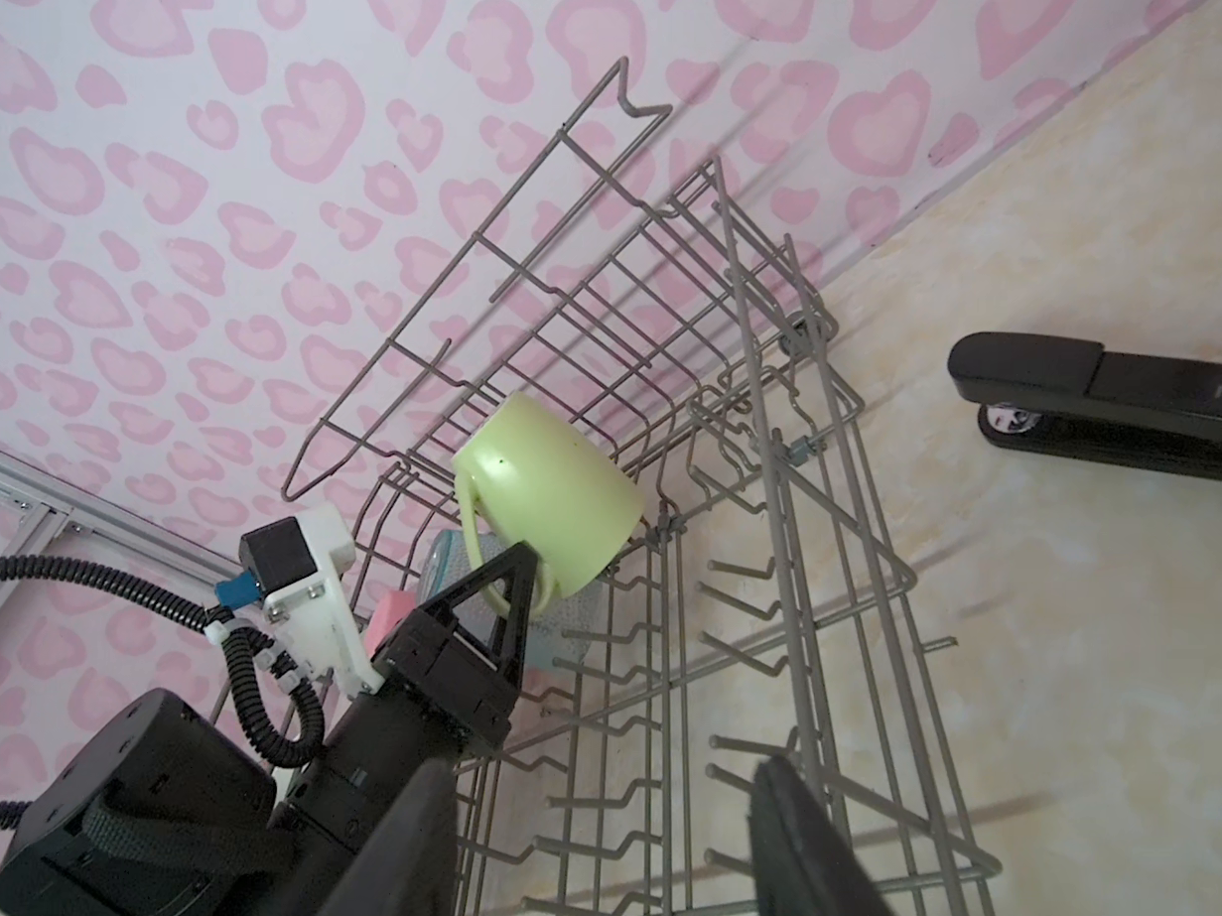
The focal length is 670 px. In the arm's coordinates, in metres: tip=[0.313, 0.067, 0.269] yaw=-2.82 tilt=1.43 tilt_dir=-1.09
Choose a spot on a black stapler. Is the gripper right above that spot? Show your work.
Black stapler: pixel (1212, 421)
Going straight down, the gripper lands: below the picture
Error right in the picture ≈ 0.115 m
Error up in the picture ≈ 0.157 m
Picture right, in the arm's axes = (cos(yaw), sin(yaw)) = (cos(-2.82), sin(-2.82)) = (-0.949, -0.316)
Picture up, in the arm's axes = (-sin(yaw), cos(yaw)) = (0.316, -0.949)
Move = error right · picture right + error up · picture up = 0.115 · (-0.949, -0.316) + 0.157 · (0.316, -0.949) = (-0.060, -0.185) m
Target = tip + move = (0.313, 0.067) + (-0.060, -0.185) = (0.253, -0.118) m
Length of the move = √((-0.060)² + (-0.185)²) = 0.194 m
Lined up (within 0.02 m)? 0.194 ≥ 0.02, so no
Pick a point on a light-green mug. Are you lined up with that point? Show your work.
Light-green mug: pixel (551, 495)
Going straight down, the gripper lands: below the picture
Error right in the picture ≈ -0.145 m
Error up in the picture ≈ 0.232 m
Picture right, in the arm's axes = (cos(yaw), sin(yaw)) = (cos(-2.82), sin(-2.82)) = (-0.949, -0.316)
Picture up, in the arm's axes = (-sin(yaw), cos(yaw)) = (0.316, -0.949)
Move = error right · picture right + error up · picture up = -0.145 · (-0.949, -0.316) + 0.232 · (0.316, -0.949) = (0.211, -0.174) m
Target = tip + move = (0.313, 0.067) + (0.211, -0.174) = (0.524, -0.107) m
Length of the move = √(0.211² + (-0.174)²) = 0.273 m
Lined up (within 0.02 m)? 0.273 ≥ 0.02, so no
